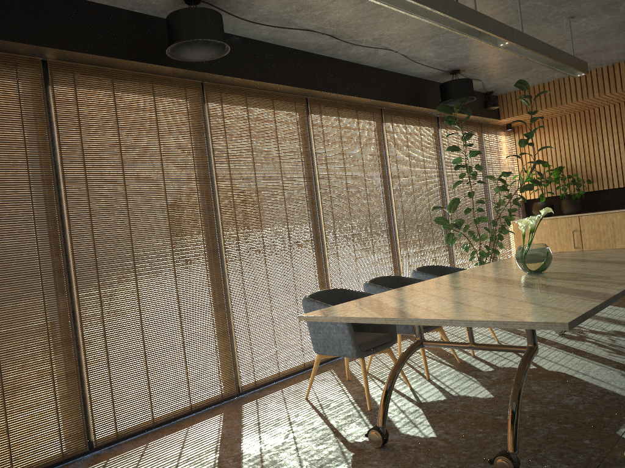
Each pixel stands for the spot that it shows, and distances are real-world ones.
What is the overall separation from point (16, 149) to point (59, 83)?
653mm

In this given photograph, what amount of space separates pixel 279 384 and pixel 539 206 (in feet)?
21.2

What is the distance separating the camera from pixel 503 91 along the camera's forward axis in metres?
9.16

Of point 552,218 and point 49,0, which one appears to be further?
point 552,218

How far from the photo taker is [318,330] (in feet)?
15.5

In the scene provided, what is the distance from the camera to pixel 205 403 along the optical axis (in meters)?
4.94

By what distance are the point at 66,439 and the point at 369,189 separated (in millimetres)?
4450

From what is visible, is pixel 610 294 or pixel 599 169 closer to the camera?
pixel 610 294

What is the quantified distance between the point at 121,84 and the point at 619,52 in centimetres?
676

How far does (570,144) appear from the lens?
9.77 m

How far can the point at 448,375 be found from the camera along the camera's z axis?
5127mm

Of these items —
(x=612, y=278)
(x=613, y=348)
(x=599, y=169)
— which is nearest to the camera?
(x=612, y=278)

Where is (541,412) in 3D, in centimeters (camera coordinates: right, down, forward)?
(166, 130, 392)

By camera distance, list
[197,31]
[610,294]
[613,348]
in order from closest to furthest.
[610,294] < [197,31] < [613,348]

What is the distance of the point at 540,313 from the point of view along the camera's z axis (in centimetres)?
285

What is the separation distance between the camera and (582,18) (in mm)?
5982

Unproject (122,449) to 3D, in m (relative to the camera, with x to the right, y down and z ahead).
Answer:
(-1.47, 1.67, 4.19)

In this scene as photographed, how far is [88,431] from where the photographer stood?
4186 millimetres

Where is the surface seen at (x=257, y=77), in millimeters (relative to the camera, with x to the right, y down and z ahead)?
(-547, -1568, 5419)

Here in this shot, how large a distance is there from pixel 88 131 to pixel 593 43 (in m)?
6.26

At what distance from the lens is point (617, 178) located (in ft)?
30.5

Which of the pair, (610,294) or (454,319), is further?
(610,294)

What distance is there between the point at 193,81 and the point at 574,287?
3.73m
